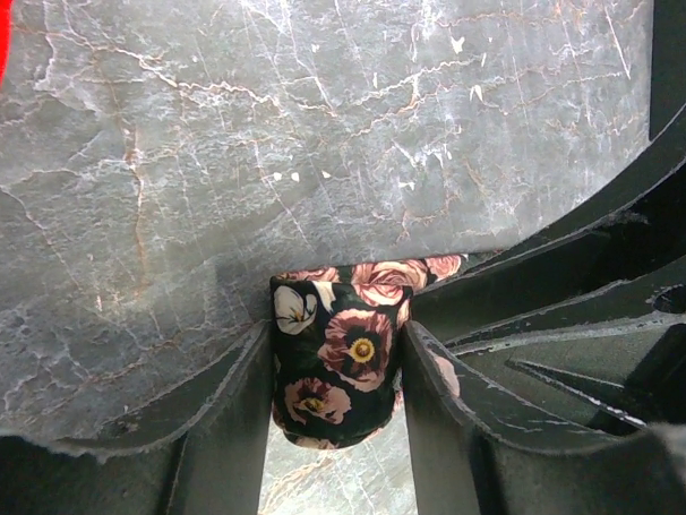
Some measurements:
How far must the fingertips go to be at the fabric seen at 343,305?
0.029 m.
